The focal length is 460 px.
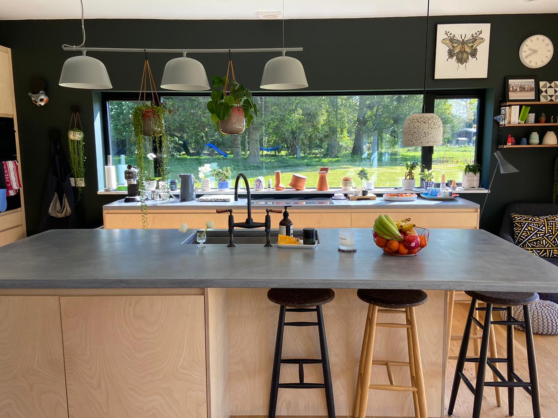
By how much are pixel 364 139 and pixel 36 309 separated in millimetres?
3863

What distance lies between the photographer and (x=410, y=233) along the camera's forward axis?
2.31m

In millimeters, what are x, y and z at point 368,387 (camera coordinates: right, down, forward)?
(425, 854, 2164)

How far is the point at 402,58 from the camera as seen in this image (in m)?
4.63

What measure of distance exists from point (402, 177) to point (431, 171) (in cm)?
32

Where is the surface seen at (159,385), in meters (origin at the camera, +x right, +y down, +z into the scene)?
(-0.53, 0.79, 2.04)

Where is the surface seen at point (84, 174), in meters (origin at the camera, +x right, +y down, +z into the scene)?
(-2.06, -0.37, 4.89)

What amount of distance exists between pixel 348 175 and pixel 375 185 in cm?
33

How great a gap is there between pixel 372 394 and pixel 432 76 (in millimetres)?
3330

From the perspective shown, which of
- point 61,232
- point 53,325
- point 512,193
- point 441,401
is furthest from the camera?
point 512,193

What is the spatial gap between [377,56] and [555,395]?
338 cm

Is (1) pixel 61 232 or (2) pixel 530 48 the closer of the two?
(1) pixel 61 232

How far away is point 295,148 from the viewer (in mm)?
5134

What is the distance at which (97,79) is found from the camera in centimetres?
249

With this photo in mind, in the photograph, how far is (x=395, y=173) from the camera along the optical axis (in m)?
5.11

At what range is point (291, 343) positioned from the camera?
2.48m

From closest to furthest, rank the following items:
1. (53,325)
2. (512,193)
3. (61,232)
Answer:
(53,325) < (61,232) < (512,193)

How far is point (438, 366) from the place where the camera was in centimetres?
246

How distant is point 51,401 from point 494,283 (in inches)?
78.4

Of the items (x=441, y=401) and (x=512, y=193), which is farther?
(x=512, y=193)

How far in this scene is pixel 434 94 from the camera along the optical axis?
4.84 m

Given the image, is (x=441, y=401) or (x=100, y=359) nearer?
(x=100, y=359)

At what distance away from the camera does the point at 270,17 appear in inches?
177
